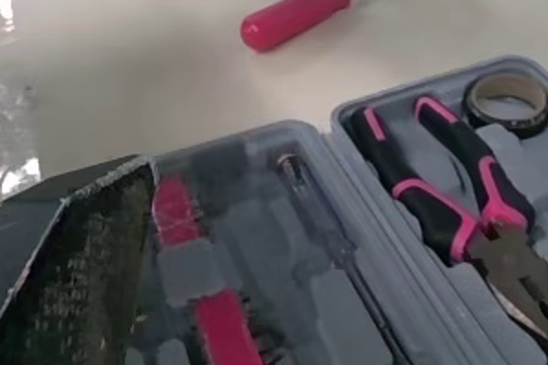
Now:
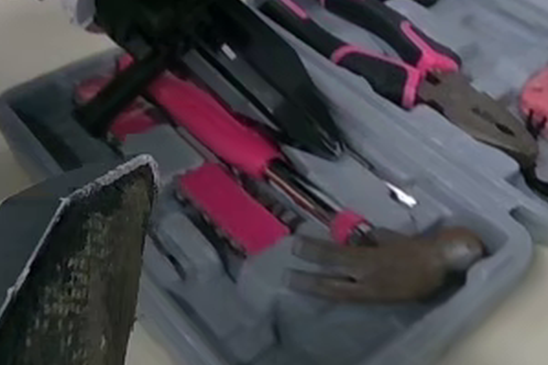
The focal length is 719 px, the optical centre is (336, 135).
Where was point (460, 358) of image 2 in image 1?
out of view
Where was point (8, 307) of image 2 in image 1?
on the gripper
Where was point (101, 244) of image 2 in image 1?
on the gripper
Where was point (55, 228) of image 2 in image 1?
on the gripper
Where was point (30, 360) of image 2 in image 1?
on the gripper
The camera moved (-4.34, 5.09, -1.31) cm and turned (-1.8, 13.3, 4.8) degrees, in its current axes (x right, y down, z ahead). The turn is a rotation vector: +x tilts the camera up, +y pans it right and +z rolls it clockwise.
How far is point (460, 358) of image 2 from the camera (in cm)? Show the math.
In image 1: out of view, so can't triangulate
Estimated depth ≈ 22.4 cm
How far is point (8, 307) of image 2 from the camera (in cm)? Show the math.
In image 1: it moves with the camera, so can't triangulate
Estimated depth ≈ 6.1 cm
